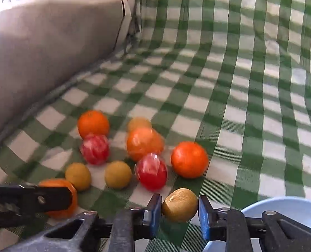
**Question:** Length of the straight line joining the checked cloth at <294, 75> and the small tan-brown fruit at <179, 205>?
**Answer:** Around 15.4 inches.

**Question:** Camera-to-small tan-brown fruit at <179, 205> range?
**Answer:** Around 4.7 inches.

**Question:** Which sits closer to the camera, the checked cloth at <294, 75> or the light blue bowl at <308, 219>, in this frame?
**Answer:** The light blue bowl.

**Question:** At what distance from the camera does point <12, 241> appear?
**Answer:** Around 5.4 inches.

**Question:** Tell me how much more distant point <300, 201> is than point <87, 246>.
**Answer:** Around 3.4 inches.

